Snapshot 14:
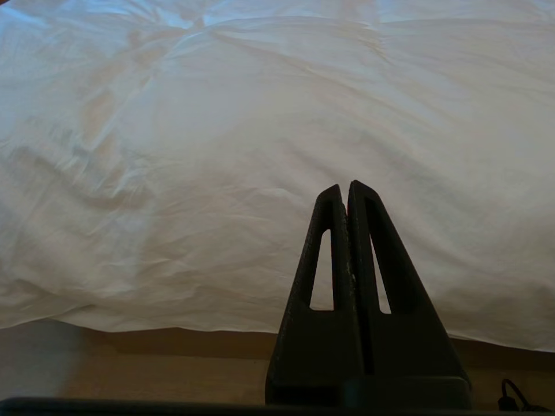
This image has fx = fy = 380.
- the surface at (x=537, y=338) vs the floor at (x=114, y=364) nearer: the surface at (x=537, y=338)
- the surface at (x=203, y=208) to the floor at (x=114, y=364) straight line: 62.0 cm
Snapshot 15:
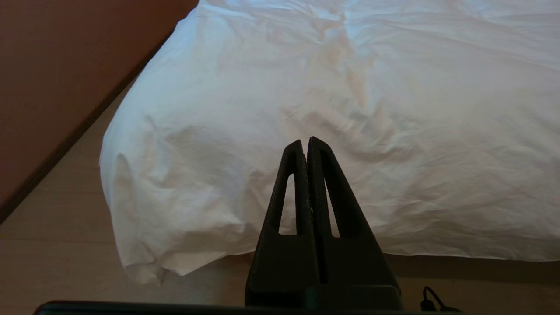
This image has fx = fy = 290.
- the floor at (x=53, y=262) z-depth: 83.4 cm
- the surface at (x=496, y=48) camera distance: 46.1 cm
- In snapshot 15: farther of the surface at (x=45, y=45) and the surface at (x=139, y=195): the surface at (x=45, y=45)
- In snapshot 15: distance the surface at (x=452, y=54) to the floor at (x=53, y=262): 112.1 cm
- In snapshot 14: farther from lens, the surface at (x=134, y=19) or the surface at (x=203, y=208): the surface at (x=134, y=19)
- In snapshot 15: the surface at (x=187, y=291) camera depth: 76.8 cm
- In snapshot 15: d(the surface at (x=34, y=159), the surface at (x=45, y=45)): 44.1 cm
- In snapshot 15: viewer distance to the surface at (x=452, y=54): 44.1 cm
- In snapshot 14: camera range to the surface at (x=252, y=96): 42.1 cm
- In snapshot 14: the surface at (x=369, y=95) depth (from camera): 41.1 cm
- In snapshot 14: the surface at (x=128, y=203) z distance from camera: 40.9 cm
